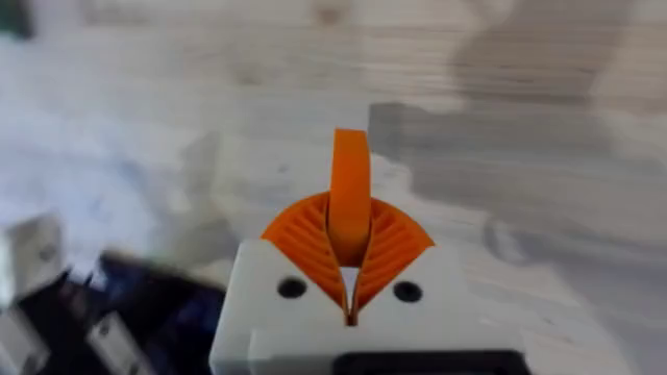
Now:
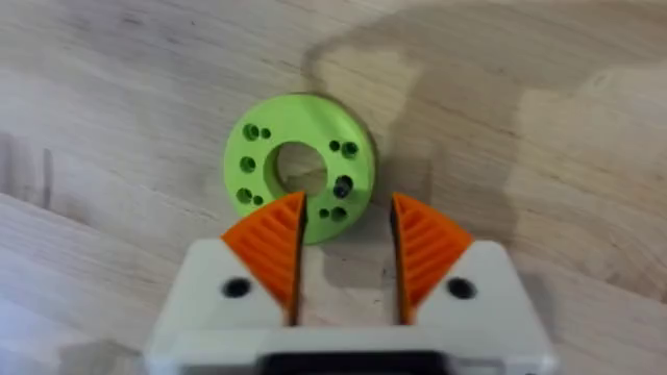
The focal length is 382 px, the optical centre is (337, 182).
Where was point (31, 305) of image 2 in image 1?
[151, 115]
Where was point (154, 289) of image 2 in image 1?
[226, 59]
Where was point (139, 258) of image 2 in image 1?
[206, 33]
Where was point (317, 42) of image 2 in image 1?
out of view
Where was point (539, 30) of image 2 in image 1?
out of view
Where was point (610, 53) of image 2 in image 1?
out of view
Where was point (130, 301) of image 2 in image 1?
[213, 80]
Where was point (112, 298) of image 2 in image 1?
[199, 83]
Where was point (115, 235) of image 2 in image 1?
[184, 19]
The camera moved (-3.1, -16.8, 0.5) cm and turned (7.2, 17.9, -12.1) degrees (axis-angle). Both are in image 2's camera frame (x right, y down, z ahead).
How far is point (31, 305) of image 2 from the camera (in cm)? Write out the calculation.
In image 1: (151, 115)
Lens distortion: small
Without the rotation = (151, 115) rotated by (-7.2, -17.9, 12.1) degrees = (-3, 95)
Parallax in y = 95 - 305 = -210 px
Pixels from centre = 95 - 182 = -87 px
Depth = (focal length · move down - pixels from centre · move ahead) / parallax = (382 · (-16.8) - (-87) · 0.5) / (-210) = (-6417.6 - (-43.5)) / (-210) = -6374.1 / (-210) = 30.4 cm
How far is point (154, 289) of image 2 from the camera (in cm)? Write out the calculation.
In image 1: (226, 59)
Lens distortion: small
Without the rotation = (226, 59) rotated by (-7.2, -17.9, 12.1) degrees = (115, 61)
Parallax in y = 61 - 289 = -228 px
Pixels from centre = 61 - 182 = -121 px
Depth = (focal length · move down - pixels from centre · move ahead) / parallax = (382 · (-16.8) - (-121) · 0.5) / (-228) = (-6417.6 - (-60.5)) / (-228) = -6357.1 / (-228) = 27.9 cm
